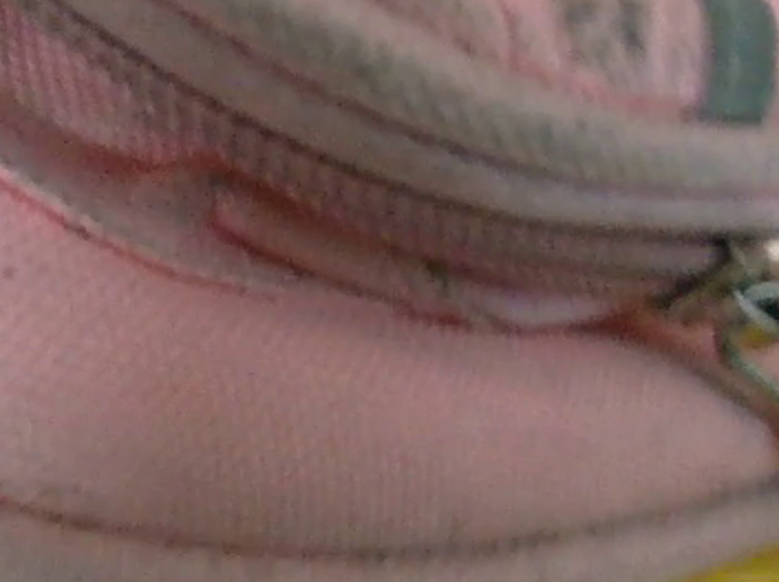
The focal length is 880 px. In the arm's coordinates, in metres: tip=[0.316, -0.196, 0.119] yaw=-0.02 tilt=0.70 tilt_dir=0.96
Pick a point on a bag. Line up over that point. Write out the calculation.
Bag: at (232, 133)
Spot straight below the gripper: (337, 527)
Offset right in the picture ≈ -0.020 m
Offset up in the picture ≈ 0.038 m
Picture right, in the arm's axes = (cos(yaw), sin(yaw)) = (cos(-0.02), sin(-0.02)) = (1.000, -0.020)
Picture up, in the arm's axes = (-sin(yaw), cos(yaw)) = (0.020, 1.000)
Move = offset right · picture right + offset up · picture up = -0.020 · (1.000, -0.020) + 0.038 · (0.020, 1.000) = (-0.019, 0.038) m
Goal = tip + move = (0.316, -0.196) + (-0.019, 0.038) = (0.297, -0.158) m
Length of the move = √((-0.019)² + 0.038²) = 0.042 m
Lined up before moving (within 0.02 m)? 0.042 ≥ 0.02, so no
